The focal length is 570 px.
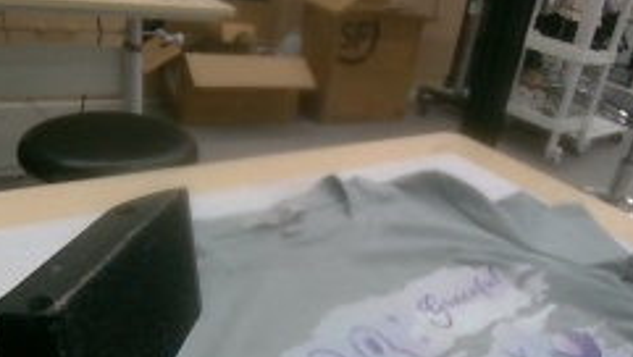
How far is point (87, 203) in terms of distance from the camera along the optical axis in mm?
446

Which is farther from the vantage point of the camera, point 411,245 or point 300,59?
point 300,59

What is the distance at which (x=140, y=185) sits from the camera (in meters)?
0.492

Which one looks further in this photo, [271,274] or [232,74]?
[232,74]

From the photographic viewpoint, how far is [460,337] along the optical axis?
0.334 metres

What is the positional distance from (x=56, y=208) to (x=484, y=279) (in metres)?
0.314

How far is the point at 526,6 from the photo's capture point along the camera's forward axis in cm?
134.7

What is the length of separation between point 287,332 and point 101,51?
1.626 meters

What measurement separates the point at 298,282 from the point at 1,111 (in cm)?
226.7

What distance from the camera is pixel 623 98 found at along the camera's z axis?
6.203 ft

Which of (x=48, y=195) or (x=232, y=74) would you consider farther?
(x=232, y=74)

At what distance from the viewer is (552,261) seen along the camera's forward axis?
0.419 metres

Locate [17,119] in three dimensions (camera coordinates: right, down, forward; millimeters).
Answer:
(-1098, -215, 2237)

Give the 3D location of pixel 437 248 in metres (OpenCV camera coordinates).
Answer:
(0.092, 0.053, 0.424)

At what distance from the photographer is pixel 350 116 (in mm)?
2736

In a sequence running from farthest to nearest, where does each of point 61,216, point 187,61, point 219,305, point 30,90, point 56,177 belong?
point 187,61
point 30,90
point 56,177
point 61,216
point 219,305

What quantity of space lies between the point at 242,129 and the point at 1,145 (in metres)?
0.862

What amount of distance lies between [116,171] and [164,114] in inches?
59.39

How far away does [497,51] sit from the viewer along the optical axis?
1.379 metres

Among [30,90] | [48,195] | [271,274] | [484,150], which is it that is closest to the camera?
[271,274]

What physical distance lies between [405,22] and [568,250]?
2370 millimetres

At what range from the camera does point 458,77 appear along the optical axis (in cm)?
340.5

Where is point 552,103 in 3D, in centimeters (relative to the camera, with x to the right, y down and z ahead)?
(122.6, -38.8, 285.9)
